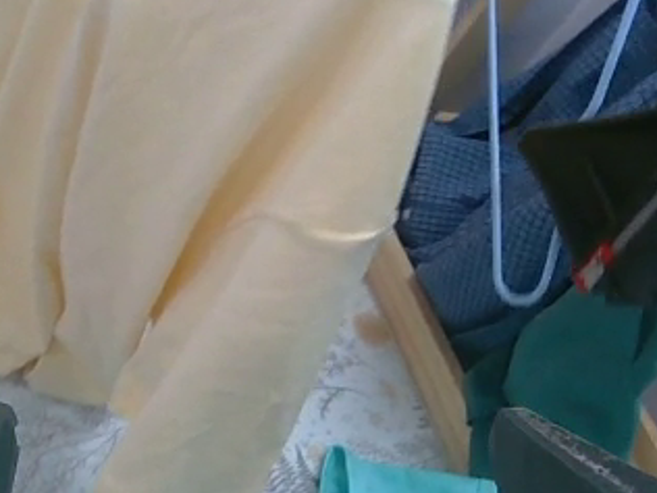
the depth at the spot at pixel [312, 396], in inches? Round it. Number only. 28
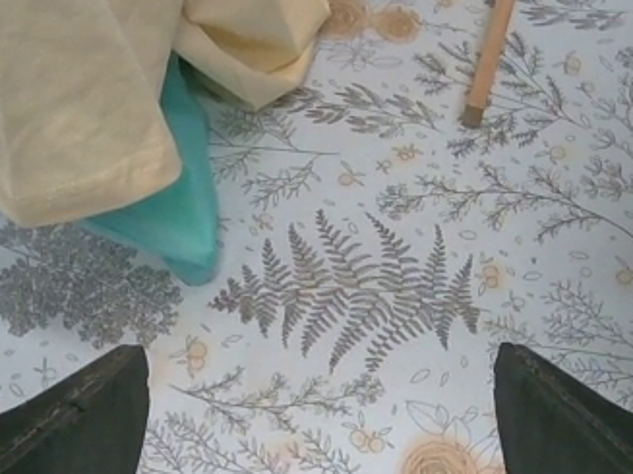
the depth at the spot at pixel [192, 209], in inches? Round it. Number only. 17
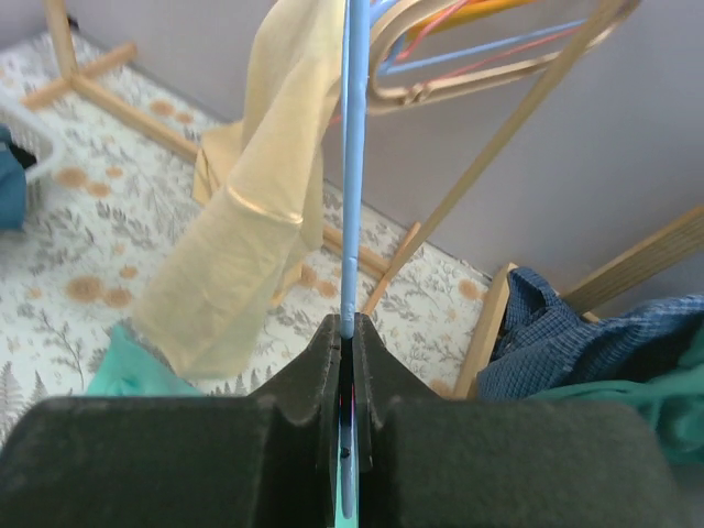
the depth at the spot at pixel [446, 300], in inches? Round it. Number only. 28
